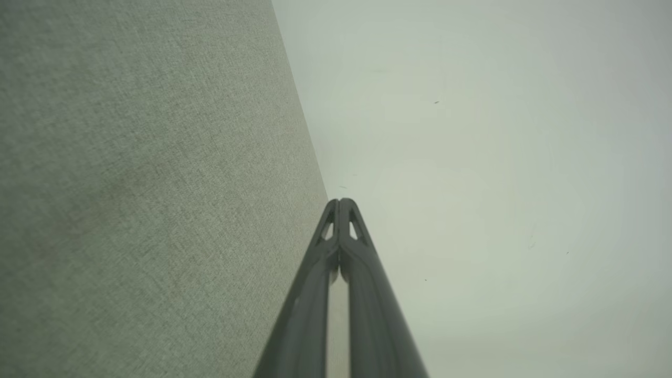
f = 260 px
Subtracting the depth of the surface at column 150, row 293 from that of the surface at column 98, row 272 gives -2.1 centimeters.
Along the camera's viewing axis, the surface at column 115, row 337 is 11.6 centimeters out.
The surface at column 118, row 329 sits 11.8 centimeters from the camera.
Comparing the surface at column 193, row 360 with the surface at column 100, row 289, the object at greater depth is the surface at column 193, row 360.
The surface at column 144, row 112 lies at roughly 14.6 centimeters from the camera.
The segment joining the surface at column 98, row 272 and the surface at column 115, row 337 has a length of 3.2 centimeters.
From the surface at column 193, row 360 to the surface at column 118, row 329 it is 5.5 centimeters.
